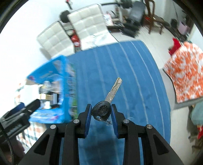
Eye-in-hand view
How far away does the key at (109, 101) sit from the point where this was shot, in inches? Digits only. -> 4.8
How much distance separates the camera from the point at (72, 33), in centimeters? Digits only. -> 126.3
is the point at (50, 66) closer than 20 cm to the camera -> No.
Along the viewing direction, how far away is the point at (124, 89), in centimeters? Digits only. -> 29.0
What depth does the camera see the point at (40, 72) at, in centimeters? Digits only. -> 31.6
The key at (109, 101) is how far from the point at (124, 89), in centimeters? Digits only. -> 18.6
